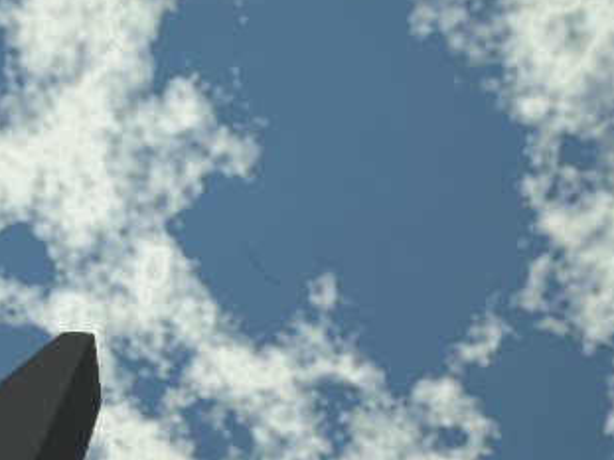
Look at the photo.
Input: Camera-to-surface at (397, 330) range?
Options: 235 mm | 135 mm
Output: 235 mm
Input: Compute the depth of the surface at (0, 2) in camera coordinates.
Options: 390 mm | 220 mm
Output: 220 mm
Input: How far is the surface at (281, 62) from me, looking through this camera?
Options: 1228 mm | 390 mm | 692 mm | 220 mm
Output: 220 mm
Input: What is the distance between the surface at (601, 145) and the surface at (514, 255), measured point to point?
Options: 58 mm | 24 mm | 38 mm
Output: 38 mm
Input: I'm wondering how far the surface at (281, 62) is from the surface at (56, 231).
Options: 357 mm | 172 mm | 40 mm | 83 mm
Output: 83 mm
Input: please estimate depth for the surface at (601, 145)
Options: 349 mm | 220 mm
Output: 220 mm
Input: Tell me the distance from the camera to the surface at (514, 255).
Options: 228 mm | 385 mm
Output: 228 mm
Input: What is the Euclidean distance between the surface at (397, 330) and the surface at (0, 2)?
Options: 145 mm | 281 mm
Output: 145 mm
